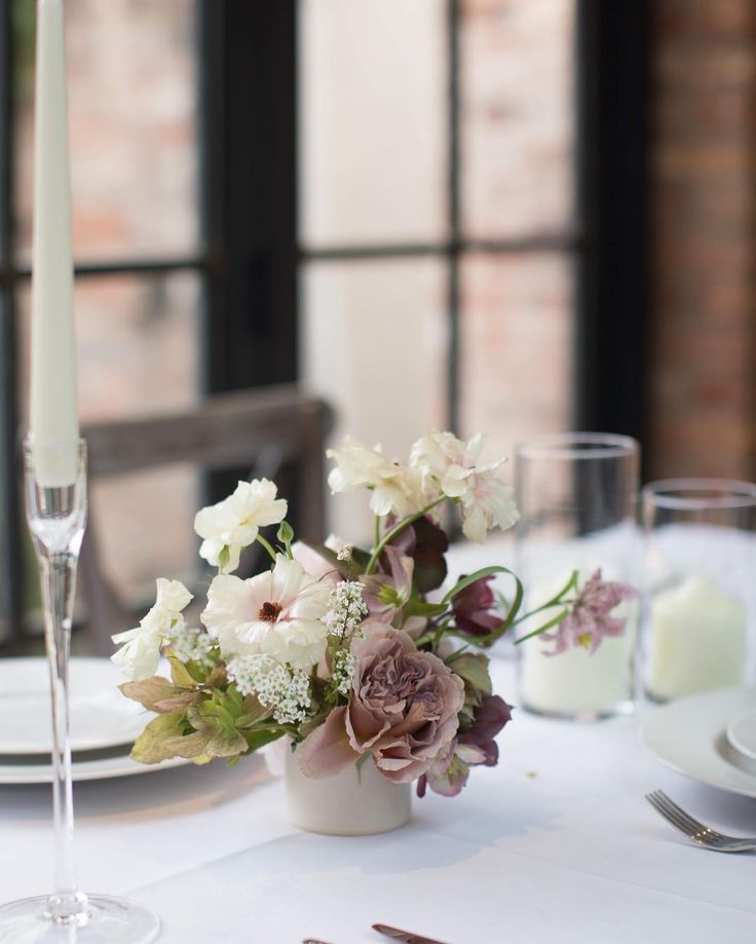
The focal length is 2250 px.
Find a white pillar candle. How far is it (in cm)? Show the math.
Pixel: (577, 665)
Opposite edges: (569, 714), (596, 564)
Apparent span = √((596 − 569)² + (714 − 564)²) = 152 px
Real span ≈ 11.1 cm
Distance from the camera = focal length × real span / apparent span = 2250 × 11.1 / 152 = 164.3 cm
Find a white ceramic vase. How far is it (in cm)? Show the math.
Pixel: (346, 800)
Opposite edges: (287, 794), (411, 808)
Apparent span = √((411 − 287)² + (808 − 794)²) = 125 px
Real span ≈ 7.8 cm
Distance from the camera = focal length × real span / apparent span = 2250 × 7.8 / 125 = 140.4 cm
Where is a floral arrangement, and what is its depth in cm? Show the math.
Pixel: (351, 629)
Opposite edges: (125, 694), (598, 571)
Apparent span = √((598 − 125)² + (694 − 571)²) = 489 px
Real span ≈ 29.4 cm
Distance from the camera = focal length × real span / apparent span = 2250 × 29.4 / 489 = 135.3 cm
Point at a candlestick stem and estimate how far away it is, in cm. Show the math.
Pixel: (62, 742)
Opposite edges: (55, 557), (65, 920)
Apparent span = √((65 − 55)² + (920 − 557)²) = 363 px
Real span ≈ 19.5 cm
Distance from the camera = focal length × real span / apparent span = 2250 × 19.5 / 363 = 120.9 cm
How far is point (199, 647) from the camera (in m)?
1.345
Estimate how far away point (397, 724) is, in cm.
134.5
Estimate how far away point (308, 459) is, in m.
2.393
